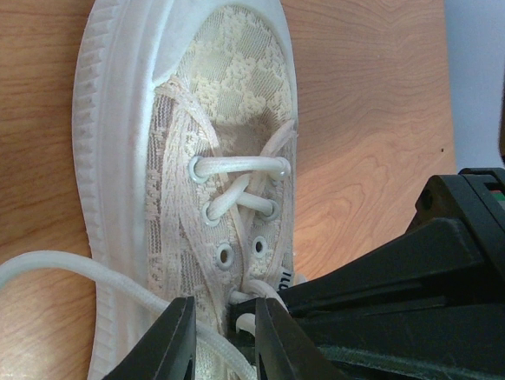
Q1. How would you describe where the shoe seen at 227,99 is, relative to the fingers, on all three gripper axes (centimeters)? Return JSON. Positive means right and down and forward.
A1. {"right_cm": 0.0, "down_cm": -4.8, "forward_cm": 7.1}

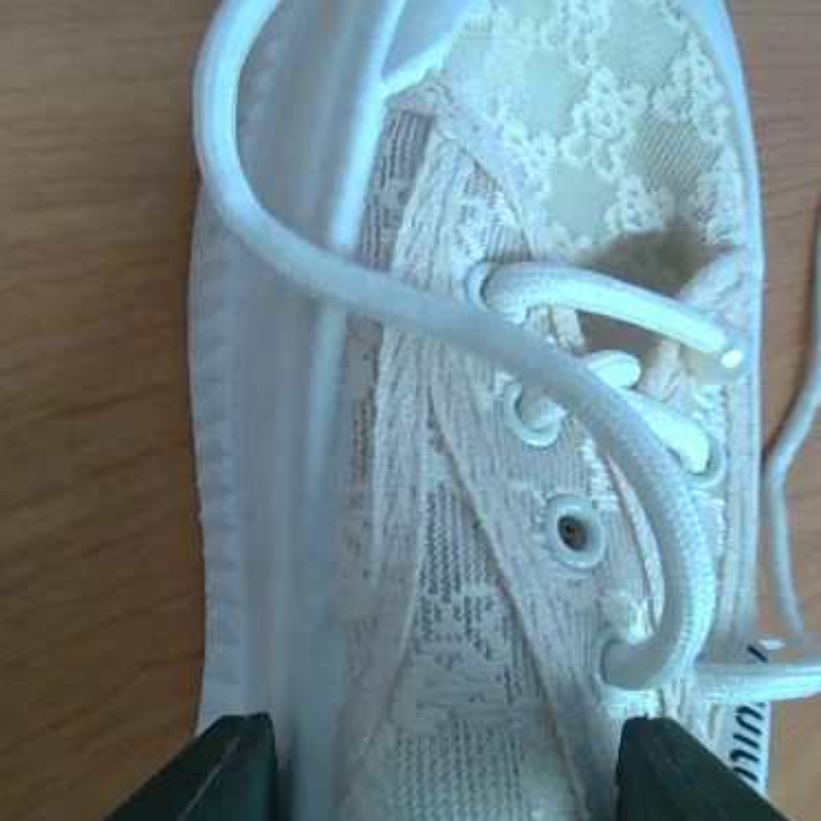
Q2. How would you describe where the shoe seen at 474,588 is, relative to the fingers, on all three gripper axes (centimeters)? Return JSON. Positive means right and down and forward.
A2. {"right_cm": 0.2, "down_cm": -2.2, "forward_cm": 0.3}

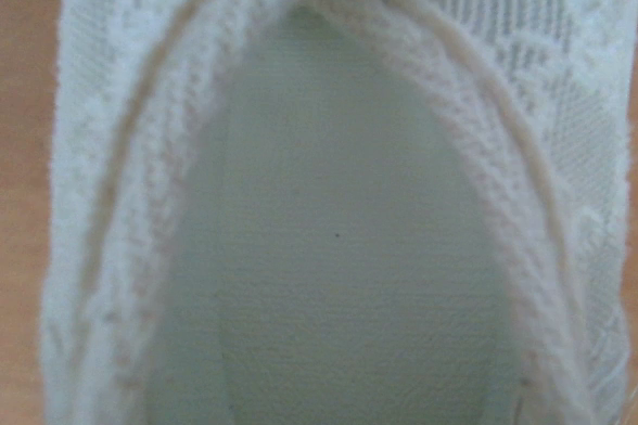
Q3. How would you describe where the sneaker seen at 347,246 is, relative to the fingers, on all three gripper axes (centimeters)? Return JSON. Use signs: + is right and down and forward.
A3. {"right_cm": 0.0, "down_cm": -3.1, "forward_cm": 1.1}

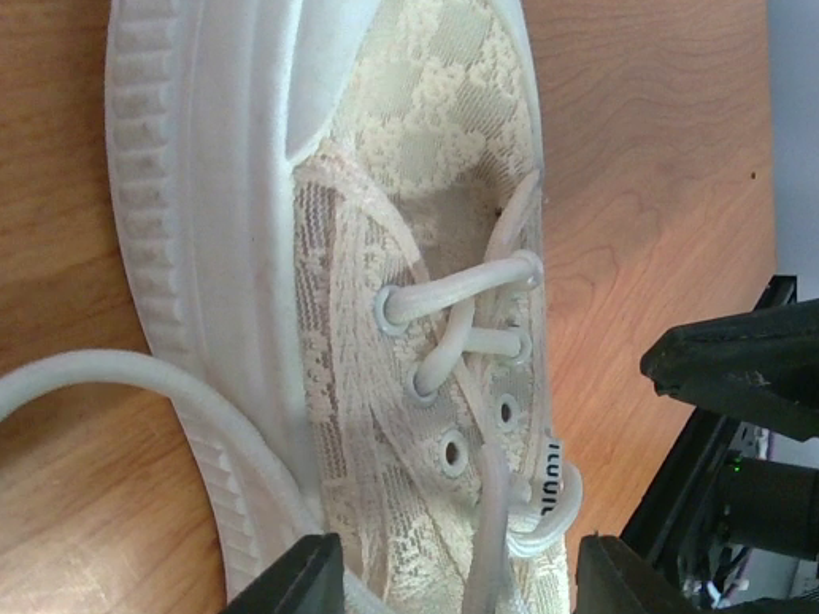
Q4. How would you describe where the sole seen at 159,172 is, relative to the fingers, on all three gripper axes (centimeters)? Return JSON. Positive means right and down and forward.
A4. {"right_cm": -5.0, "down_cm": -5.5, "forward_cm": 3.3}

